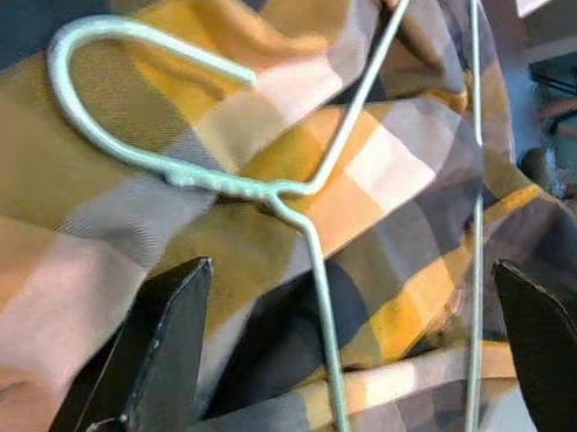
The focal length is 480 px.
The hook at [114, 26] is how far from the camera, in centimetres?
9.8
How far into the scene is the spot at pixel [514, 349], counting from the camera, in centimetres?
10.1
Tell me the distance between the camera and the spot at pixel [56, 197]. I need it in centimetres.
9.0
